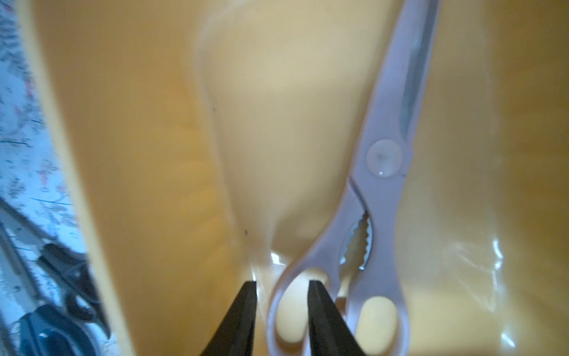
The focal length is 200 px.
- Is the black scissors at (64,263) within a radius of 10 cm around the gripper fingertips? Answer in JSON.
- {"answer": false}
